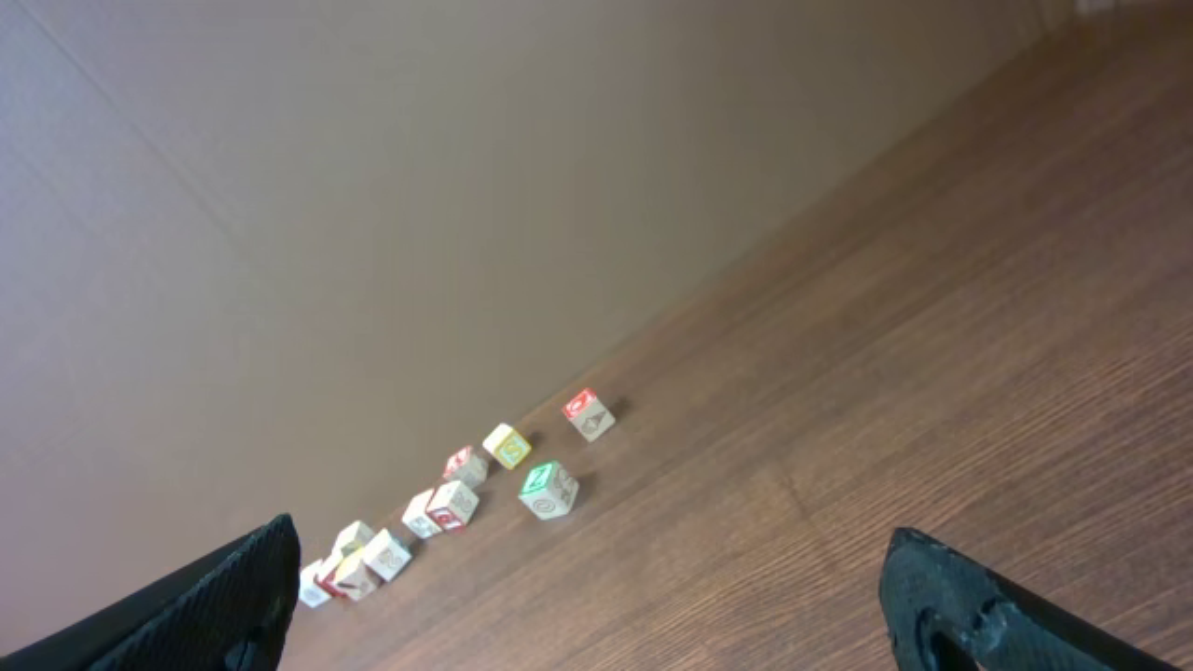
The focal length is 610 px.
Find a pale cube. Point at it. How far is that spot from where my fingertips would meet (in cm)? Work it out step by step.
Where the fingertips would meet: pixel (589, 556), depth ≈ 9.5 cm
Pale cube: pixel (453, 502), depth ≈ 54.0 cm
Forward = object depth − fingertip depth = 54.0 − 9.5 = 44.5 cm
Right of the fingertips ≈ -12.2 cm
Down from the fingertips ≈ 11.6 cm
Total distance = √(forward² + right² + down²) = √(44.5² + (-12.2)² + 11.6²) = 47.6 cm
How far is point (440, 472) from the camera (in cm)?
67.2
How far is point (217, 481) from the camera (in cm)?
64.7
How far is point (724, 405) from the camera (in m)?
0.438
